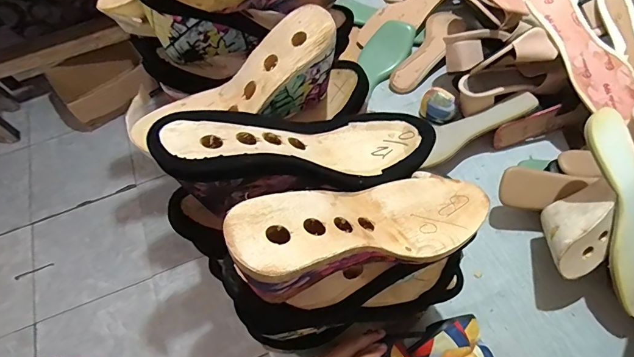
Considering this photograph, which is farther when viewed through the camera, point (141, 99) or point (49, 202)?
point (49, 202)

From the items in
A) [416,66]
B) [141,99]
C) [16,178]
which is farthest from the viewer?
[16,178]

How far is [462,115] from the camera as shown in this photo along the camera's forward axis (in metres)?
0.649

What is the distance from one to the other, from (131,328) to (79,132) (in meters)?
0.864

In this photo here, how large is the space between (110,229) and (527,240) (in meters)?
1.386

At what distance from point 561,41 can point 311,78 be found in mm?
408

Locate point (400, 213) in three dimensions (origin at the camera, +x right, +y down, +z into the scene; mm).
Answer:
(76, 32, 348)

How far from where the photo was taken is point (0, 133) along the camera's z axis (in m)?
1.719

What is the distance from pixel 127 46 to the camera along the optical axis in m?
1.730

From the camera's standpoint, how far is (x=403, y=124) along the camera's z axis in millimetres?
393

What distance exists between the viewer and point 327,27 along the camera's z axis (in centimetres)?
37.5

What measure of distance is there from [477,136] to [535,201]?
136 mm

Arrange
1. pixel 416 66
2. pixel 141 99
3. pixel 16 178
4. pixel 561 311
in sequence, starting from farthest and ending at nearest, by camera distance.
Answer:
pixel 16 178, pixel 416 66, pixel 561 311, pixel 141 99

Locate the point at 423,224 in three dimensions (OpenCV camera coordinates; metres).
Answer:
(0.096, 0.041, 0.344)

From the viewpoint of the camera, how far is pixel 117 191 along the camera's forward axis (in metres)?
1.548

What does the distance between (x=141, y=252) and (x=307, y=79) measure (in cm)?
122.1

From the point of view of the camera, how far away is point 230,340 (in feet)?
4.024

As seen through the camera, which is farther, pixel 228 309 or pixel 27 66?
pixel 27 66

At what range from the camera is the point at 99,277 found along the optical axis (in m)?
1.377

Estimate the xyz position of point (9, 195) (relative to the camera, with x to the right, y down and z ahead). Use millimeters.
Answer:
(-1126, 66, 1555)

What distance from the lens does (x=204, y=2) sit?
38.9cm

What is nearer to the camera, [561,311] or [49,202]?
[561,311]

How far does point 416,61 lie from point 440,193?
43.6cm
